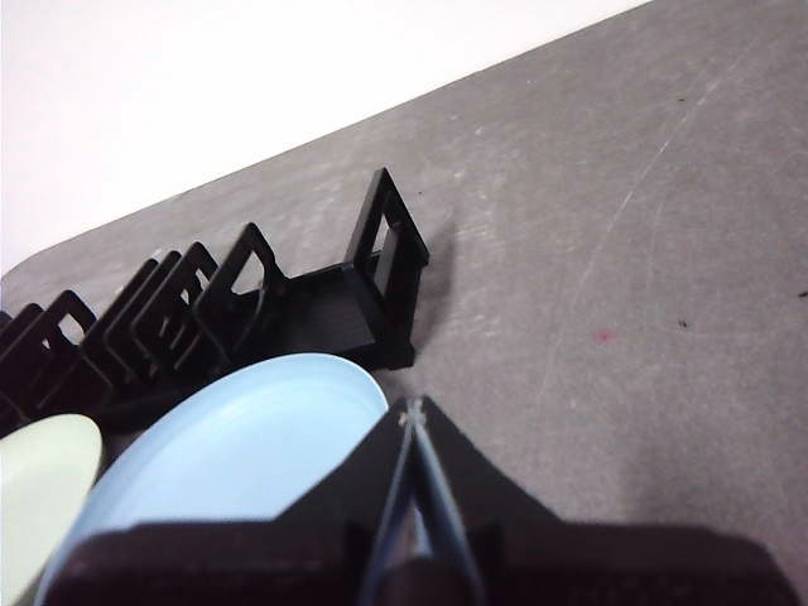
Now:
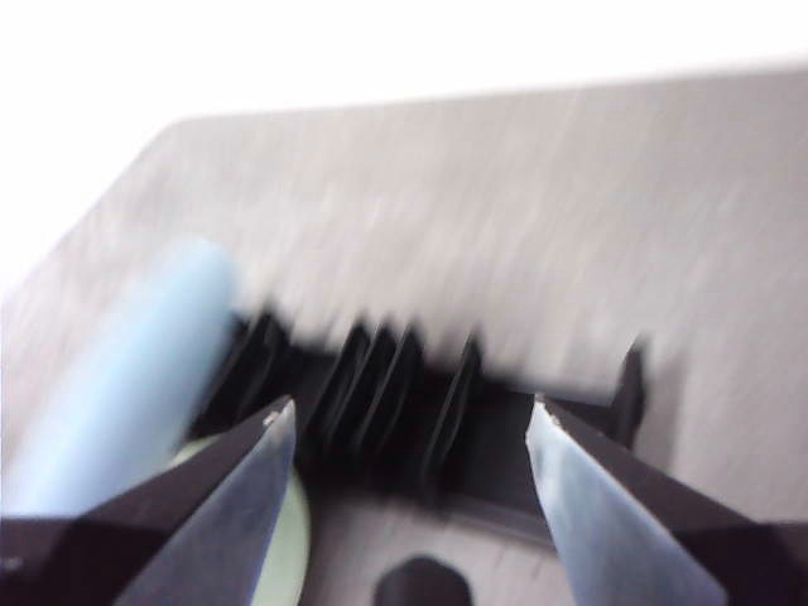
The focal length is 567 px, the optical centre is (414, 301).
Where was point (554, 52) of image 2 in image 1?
[343, 100]
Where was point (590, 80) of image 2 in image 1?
[375, 110]
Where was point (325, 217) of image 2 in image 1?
hidden
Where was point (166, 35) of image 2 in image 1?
[8, 181]
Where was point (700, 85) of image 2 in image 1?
[454, 84]
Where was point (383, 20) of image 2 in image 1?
[196, 111]
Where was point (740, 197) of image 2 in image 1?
[488, 123]
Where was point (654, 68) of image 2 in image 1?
[421, 89]
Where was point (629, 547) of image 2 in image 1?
on the gripper
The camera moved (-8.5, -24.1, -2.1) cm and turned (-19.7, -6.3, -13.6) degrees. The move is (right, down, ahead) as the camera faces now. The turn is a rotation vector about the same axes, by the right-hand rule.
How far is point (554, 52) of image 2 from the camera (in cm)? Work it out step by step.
In image 1: (343, 100)
Lens distortion: small
With the camera's turn undone = (343, 100) rotated by (19.7, 6.3, 13.6) degrees = (484, -165)
Shift in y = -165 - 52 = -217 px
Pixels from centre = -165 - 301 = -466 px
Depth = (focal length × move down - pixels from centre × move ahead) / shift = (567 × (-24.1) - (-466) × (-2.1)) / (-217) = (-13664.7 - 978.6) / (-217) = -14643.3 / (-217) = 67.5 cm
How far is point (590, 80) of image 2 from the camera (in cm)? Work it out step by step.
In image 1: (375, 110)
Lens distortion: small
With the camera's turn undone = (375, 110) rotated by (19.7, 6.3, 13.6) degrees = (518, -143)
Shift in y = -143 - 80 = -223 px
Pixels from centre = -143 - 301 = -444 px
Depth = (focal length × move down - pixels from centre × move ahead) / shift = (567 × (-24.1) - (-444) × (-2.1)) / (-223) = (-13664.7 - 932.4) / (-223) = -14597.1 / (-223) = 65.5 cm
